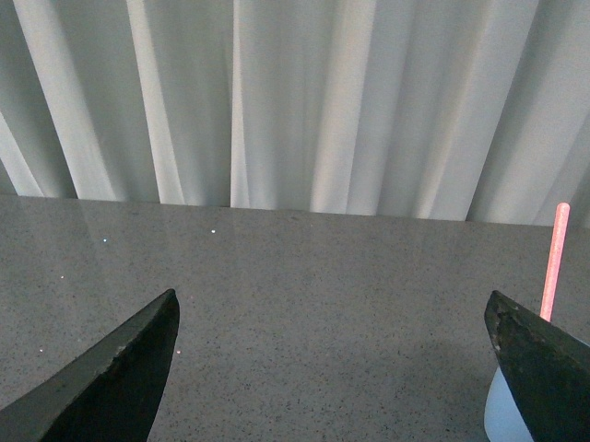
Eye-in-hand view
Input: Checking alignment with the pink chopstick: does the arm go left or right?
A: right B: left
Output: A
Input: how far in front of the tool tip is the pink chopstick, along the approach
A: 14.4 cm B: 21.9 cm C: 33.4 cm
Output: A
